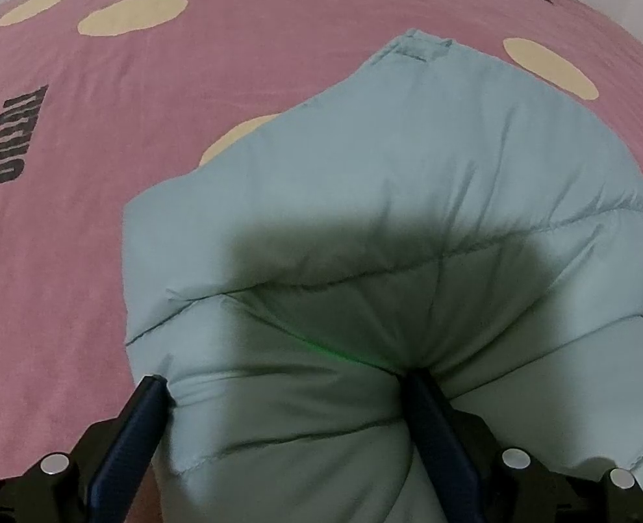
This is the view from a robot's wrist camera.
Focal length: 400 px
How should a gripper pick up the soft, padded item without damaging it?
Pinch a fold of the fabric gently and lift slowly so the stitching isn't strained.

the depth at the surface at x=558, y=486?
63 millimetres.

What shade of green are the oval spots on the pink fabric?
The spots aren't green; they are a pale yellow or cream colour.

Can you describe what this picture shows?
Two dark gripper fingers reach toward a puffy, pale blue-green quilted item lying on pink fabric with cream-coloured spots and some dark lettering.

How far does the camera sit from the pale mint-green quilted puffer jacket at x=389, y=225?
96 millimetres.

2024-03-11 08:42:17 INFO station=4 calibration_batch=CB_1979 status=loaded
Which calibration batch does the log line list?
CB_1979

What distance is the surface at x=215, y=475 from the camera at?
82 millimetres.

